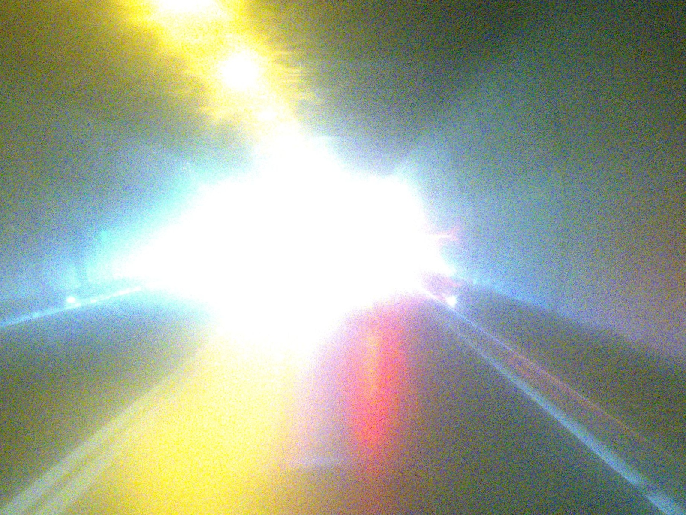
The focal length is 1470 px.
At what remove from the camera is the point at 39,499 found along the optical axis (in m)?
8.36

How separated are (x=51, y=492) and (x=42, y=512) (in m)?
0.46

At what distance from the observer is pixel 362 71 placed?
104 ft

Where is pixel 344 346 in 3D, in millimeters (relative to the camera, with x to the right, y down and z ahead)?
(17, 1533, 25430)

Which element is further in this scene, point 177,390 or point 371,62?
point 371,62

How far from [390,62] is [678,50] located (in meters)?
17.1

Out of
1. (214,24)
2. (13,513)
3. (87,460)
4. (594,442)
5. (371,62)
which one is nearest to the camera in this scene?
(13,513)

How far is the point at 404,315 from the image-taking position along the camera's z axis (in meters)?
25.4

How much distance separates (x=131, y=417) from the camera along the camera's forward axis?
39.1 ft

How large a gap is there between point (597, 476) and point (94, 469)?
3137mm

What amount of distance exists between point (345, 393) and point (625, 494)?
1737 centimetres

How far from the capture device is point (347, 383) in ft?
83.4

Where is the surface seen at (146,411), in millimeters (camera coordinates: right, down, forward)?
(-1683, 1308, 12605)

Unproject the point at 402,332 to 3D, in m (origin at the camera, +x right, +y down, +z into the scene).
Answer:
(1.03, 1.29, 25.58)

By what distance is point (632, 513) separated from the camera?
25.7 ft

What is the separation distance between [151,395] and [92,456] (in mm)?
3231

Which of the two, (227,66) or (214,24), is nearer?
(214,24)

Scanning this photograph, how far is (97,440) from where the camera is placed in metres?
10.6

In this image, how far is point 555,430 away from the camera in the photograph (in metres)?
11.4

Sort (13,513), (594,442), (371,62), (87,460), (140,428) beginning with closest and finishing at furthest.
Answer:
(13,513)
(87,460)
(594,442)
(140,428)
(371,62)

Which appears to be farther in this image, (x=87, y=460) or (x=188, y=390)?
(x=188, y=390)

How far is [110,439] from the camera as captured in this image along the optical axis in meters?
10.8

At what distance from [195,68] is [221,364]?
16.0 meters
